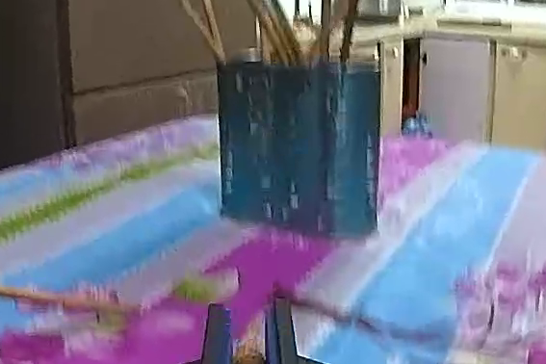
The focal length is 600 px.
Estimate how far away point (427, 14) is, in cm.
328.6
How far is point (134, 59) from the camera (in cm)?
110.1
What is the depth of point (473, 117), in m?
2.916
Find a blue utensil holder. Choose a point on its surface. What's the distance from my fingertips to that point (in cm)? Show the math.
Where the fingertips would meet: at (249, 327), depth ≈ 12.9 cm
Blue utensil holder: at (297, 130), depth ≈ 46.3 cm
Forward = object depth - fingertip depth = 46.3 - 12.9 = 33.4 cm
Right of the fingertips ≈ 4.0 cm
Down from the fingertips ≈ -6.2 cm
Straight-line distance = √(forward² + right² + down²) = √(33.4² + 4.0² + (-6.2)²) = 34.2 cm
